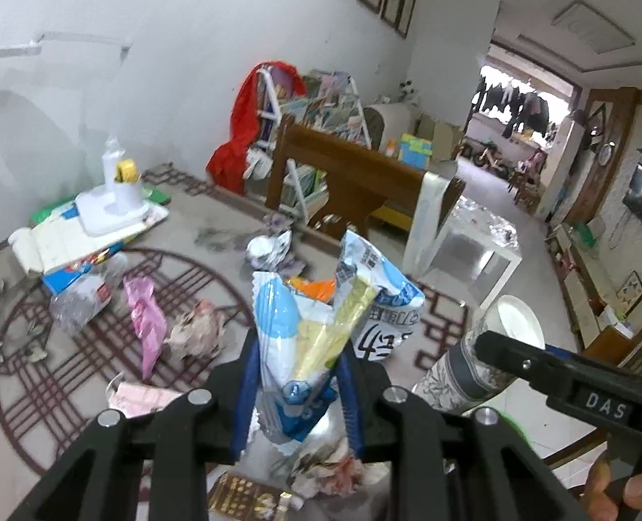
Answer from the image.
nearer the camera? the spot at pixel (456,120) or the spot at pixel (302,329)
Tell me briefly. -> The spot at pixel (302,329), I think.
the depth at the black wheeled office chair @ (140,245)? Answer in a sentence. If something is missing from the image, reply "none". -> none
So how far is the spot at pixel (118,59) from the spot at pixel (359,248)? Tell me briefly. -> ~773 mm
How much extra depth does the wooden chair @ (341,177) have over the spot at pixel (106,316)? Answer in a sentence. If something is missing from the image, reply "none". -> The gap is 273 mm.
